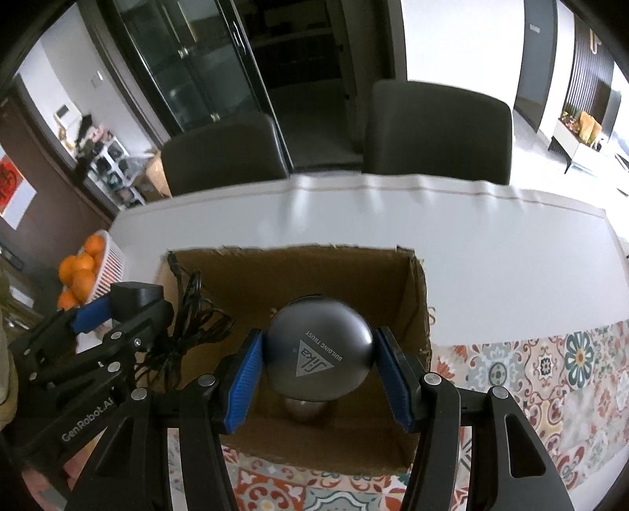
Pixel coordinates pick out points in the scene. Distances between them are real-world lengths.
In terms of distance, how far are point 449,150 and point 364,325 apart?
1.836 feet

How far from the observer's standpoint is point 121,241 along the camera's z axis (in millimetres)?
504

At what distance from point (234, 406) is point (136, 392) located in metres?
0.04

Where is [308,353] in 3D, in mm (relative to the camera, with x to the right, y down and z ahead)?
(-4, 36, 101)

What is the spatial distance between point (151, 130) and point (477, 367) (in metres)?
1.87

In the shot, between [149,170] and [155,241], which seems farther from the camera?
[149,170]

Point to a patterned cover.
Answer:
(550, 362)

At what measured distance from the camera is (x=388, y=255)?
172 mm

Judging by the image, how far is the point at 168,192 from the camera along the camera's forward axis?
146.2 cm

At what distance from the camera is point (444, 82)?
75.8 centimetres

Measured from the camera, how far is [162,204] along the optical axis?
0.53 metres

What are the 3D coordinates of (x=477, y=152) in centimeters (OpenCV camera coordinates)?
(38.5, -28.5, 43.9)

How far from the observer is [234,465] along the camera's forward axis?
0.23 meters

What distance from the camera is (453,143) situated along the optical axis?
451 mm

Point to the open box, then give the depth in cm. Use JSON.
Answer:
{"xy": [413, 307], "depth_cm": 16.2}

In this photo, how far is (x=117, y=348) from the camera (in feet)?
0.27

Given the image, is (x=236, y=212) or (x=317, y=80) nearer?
(x=236, y=212)

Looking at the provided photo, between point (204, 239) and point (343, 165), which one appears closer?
point (204, 239)

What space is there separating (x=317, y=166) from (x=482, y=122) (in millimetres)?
1233
